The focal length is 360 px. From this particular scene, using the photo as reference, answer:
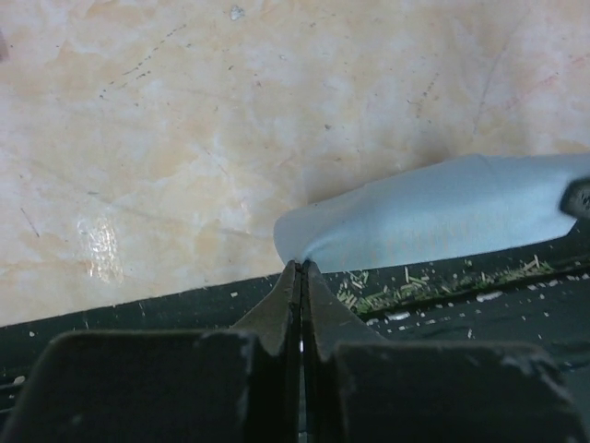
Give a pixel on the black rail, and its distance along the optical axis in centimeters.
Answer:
(442,295), 25.4 centimeters

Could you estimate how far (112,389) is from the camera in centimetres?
3.1

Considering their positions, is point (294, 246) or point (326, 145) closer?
point (294, 246)

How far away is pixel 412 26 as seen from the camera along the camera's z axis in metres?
0.231

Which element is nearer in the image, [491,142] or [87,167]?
[87,167]

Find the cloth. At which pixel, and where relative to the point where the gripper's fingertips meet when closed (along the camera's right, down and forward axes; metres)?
(433, 217), offset (0.051, -0.021, -0.011)

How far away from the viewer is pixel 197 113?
22.2cm

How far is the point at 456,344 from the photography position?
1.31 inches

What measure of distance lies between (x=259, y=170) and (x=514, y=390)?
20.6 cm

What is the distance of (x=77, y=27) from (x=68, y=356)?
0.249m

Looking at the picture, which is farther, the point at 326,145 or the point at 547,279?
the point at 547,279

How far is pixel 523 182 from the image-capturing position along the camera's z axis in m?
0.134

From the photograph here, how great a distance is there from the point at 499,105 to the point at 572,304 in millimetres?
144

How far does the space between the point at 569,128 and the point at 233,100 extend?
0.226 metres

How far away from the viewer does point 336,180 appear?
0.231 metres

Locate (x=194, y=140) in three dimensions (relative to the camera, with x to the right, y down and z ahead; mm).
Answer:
(-65, -50, 222)

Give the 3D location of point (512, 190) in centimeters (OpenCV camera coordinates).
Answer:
(8.0, -1.2, 13.4)

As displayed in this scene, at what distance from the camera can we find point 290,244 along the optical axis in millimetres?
154

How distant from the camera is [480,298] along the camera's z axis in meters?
0.240
